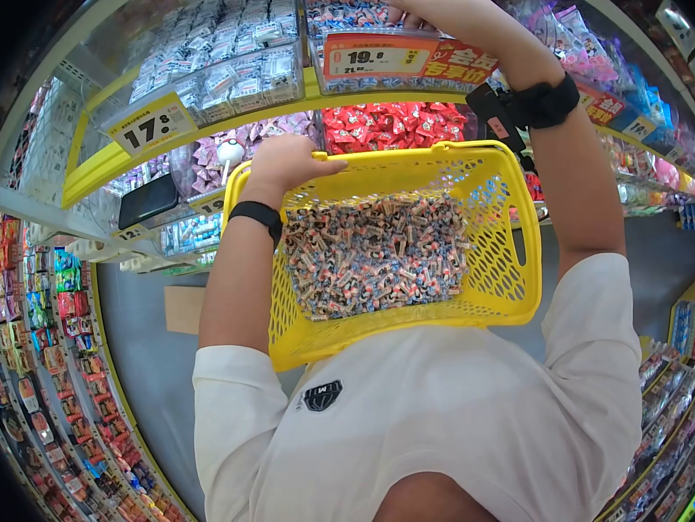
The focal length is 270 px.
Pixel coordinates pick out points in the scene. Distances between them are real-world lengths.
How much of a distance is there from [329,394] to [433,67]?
13.03 inches

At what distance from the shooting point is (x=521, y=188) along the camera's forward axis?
0.365 m

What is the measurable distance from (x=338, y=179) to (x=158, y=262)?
0.802 meters

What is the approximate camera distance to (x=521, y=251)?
15.59 inches

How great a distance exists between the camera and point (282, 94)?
23.8cm

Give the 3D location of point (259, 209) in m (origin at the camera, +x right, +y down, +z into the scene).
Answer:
(-0.105, -0.062, 0.302)

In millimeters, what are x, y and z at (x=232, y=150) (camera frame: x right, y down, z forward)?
(-189, -179, 378)

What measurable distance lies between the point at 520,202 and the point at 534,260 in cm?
10.2

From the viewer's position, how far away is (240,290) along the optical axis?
252 millimetres

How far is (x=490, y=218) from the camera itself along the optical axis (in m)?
0.469

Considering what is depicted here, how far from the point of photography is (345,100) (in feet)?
0.871

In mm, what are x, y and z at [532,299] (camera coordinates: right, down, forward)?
(312, 63, 370)

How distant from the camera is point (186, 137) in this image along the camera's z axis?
21.7 centimetres

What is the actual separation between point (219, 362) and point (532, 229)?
18.73 inches

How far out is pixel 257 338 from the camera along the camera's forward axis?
25.8 centimetres

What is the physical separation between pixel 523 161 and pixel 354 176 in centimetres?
26.1

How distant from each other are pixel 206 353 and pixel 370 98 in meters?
0.315

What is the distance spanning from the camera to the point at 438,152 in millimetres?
366
